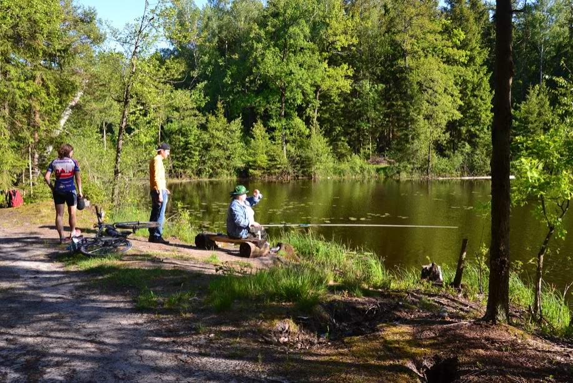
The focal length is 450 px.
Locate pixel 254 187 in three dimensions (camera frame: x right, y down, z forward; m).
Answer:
(-2.24, -0.26, 31.92)

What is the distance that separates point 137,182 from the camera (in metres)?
15.2

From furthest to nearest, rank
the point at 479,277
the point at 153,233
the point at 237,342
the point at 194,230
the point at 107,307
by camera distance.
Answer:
the point at 194,230, the point at 153,233, the point at 479,277, the point at 107,307, the point at 237,342

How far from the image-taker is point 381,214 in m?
18.9

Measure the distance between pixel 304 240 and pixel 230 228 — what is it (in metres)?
3.38

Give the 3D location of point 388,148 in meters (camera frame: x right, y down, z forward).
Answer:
(10.88, -4.58, 48.12)

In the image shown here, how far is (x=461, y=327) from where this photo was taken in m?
4.60

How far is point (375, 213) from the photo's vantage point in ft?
63.1

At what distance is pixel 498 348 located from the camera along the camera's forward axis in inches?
162

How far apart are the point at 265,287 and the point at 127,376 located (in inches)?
80.7

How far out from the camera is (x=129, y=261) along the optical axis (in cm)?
709

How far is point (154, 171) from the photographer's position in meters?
8.92

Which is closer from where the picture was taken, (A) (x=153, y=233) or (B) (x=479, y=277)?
(B) (x=479, y=277)

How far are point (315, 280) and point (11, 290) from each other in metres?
3.83

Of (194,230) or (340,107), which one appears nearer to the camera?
(194,230)

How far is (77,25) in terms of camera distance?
22.2 metres

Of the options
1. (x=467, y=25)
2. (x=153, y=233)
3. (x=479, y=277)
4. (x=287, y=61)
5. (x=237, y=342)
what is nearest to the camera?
(x=237, y=342)

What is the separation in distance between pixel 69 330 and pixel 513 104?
47.4 meters

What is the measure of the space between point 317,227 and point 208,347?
12.1 meters

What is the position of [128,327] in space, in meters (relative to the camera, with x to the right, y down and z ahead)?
(-1.58, 1.36, 4.54)

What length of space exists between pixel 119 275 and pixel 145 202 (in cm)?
1351

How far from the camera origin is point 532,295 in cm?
773

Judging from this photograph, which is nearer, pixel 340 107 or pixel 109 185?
pixel 109 185
